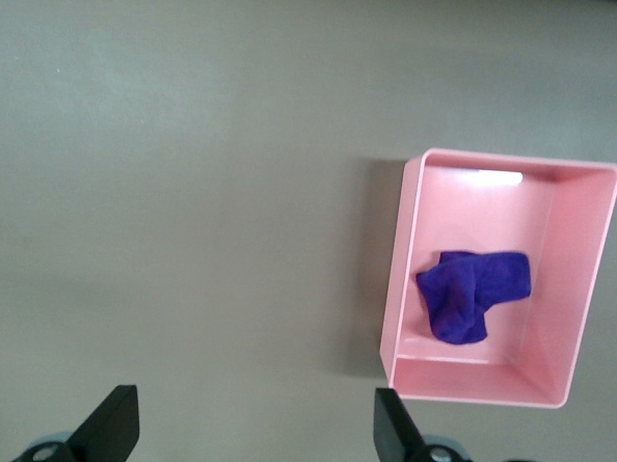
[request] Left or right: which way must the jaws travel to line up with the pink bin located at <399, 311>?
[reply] Right.
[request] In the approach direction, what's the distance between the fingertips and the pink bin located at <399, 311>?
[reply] 353 mm.
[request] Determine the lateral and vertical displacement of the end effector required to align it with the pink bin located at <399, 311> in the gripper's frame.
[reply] Right 160 mm, down 61 mm.
